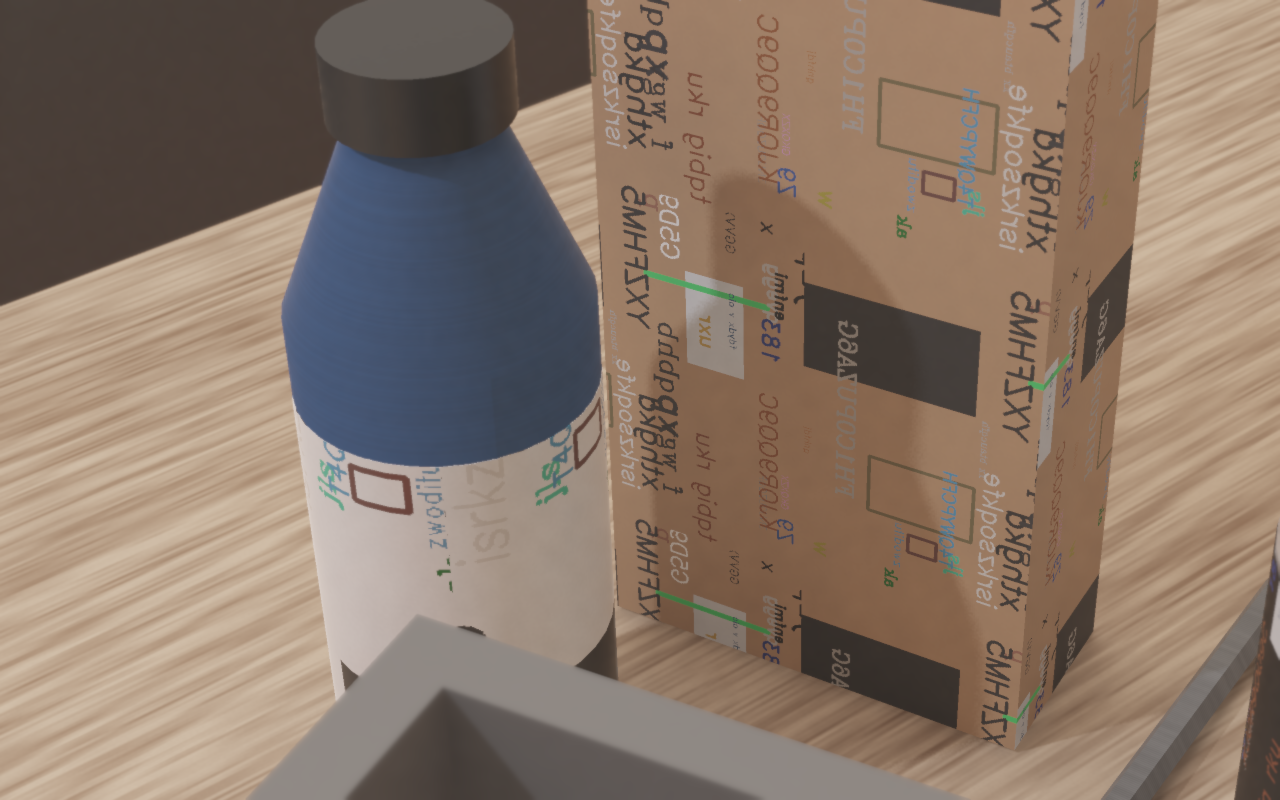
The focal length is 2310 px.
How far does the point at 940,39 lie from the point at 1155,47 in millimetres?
332

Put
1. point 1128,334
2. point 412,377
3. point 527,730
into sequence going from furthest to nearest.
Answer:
point 1128,334
point 412,377
point 527,730

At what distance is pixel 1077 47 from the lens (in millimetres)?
356

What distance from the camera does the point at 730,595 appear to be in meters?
0.457

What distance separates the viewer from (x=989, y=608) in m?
0.422

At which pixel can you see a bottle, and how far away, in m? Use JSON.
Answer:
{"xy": [445, 354], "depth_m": 0.354}

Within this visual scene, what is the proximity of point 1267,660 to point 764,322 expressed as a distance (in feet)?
0.447

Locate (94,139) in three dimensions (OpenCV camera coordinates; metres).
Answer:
(-0.164, -0.078, 0.697)

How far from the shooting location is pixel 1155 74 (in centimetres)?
66.4

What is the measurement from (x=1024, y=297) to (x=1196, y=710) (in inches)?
3.98

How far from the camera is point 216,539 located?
0.500m

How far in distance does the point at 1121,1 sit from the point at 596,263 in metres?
0.238

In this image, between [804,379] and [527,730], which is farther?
[804,379]

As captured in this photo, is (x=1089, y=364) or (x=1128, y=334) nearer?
(x=1089, y=364)

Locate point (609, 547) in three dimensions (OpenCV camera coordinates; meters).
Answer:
(-0.005, 0.026, 0.402)

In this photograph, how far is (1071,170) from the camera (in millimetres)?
371

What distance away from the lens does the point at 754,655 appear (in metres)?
0.462

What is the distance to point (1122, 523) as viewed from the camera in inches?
19.46
